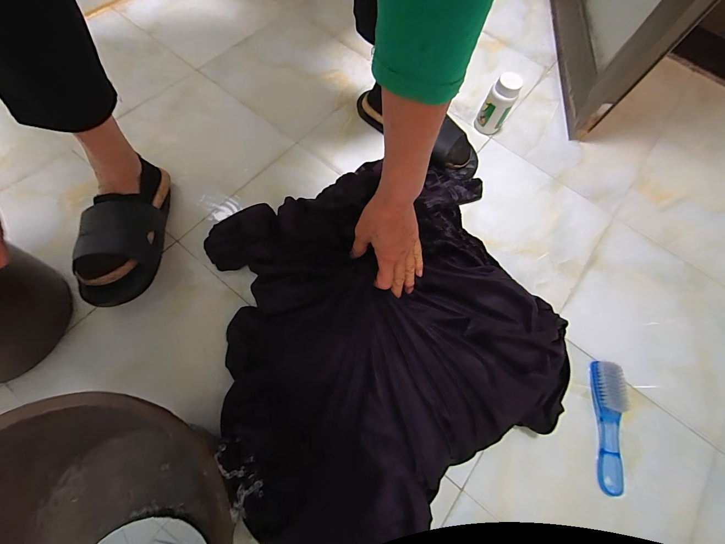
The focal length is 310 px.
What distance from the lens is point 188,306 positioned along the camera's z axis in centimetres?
50.8

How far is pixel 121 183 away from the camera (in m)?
0.46

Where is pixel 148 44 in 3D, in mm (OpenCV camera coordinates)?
(-482, -511, 704)

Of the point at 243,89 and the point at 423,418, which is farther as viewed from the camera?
the point at 243,89

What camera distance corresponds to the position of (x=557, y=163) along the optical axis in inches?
26.51

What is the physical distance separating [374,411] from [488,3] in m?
0.42

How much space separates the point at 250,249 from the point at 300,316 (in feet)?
0.41

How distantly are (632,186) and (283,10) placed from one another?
0.90 meters

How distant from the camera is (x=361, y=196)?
1.500 feet

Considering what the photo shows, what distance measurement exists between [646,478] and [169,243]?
833 mm

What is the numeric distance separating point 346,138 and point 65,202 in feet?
1.73

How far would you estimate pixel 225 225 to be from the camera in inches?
19.48

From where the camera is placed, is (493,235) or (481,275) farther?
(493,235)

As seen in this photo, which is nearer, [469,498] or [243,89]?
[469,498]

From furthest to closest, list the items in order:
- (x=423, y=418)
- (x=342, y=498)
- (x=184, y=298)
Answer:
(x=184, y=298)
(x=423, y=418)
(x=342, y=498)

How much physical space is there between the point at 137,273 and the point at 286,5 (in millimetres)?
756

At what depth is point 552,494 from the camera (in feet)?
1.50

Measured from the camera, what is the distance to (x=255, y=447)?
1.291ft

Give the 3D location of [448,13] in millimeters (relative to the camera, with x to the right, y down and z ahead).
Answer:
(65, -195, 236)

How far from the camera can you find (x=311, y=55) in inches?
28.91

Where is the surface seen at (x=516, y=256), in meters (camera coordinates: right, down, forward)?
(0.290, -0.028, 0.588)

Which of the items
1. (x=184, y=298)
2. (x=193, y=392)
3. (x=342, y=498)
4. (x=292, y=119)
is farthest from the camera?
(x=292, y=119)

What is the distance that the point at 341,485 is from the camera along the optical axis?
362mm
